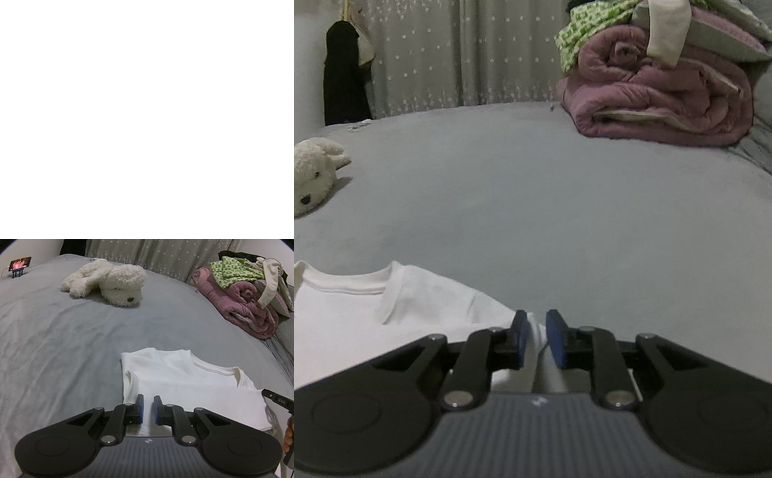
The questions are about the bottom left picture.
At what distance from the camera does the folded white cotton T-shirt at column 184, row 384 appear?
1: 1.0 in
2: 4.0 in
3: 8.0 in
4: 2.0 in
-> 3
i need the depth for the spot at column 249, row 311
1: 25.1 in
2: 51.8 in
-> 1
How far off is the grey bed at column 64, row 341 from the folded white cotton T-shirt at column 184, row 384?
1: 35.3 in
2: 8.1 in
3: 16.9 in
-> 2
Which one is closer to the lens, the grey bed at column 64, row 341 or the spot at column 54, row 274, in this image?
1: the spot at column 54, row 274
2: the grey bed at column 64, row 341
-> 2
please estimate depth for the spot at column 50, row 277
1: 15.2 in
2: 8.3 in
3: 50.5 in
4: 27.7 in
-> 1
